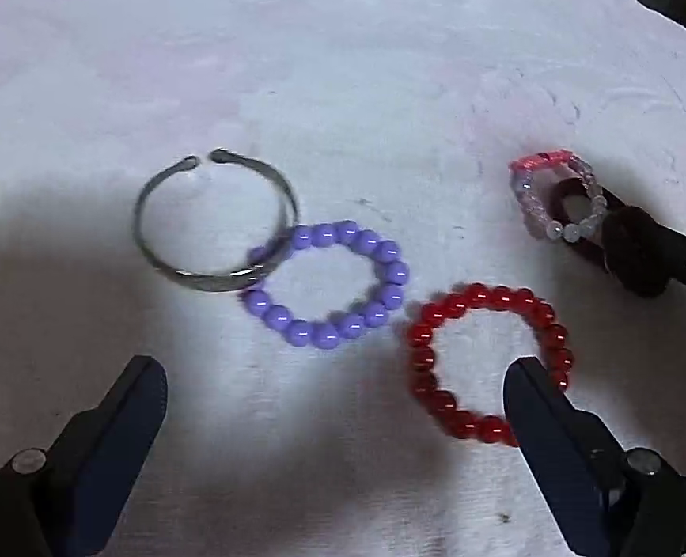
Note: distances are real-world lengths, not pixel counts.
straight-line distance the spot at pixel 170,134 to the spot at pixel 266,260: 0.076 meters.
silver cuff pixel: 214,219
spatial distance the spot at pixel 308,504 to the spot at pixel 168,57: 0.219 meters.
